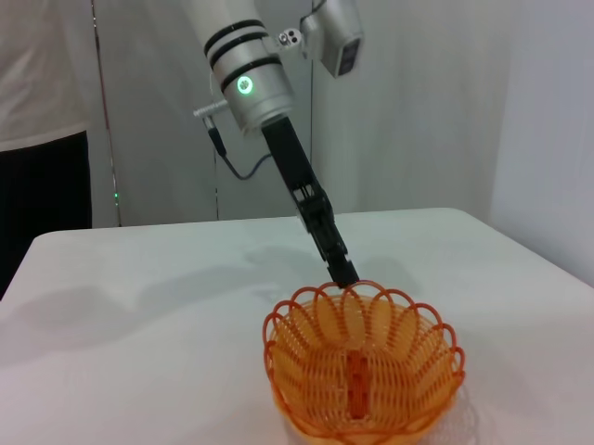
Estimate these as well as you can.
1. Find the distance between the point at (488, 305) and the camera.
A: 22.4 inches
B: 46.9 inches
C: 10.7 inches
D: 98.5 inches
A
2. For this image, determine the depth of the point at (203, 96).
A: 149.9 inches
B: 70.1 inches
B
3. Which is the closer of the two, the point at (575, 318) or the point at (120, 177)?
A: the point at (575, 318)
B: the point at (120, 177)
A
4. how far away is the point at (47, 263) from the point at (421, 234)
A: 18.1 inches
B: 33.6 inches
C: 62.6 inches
A
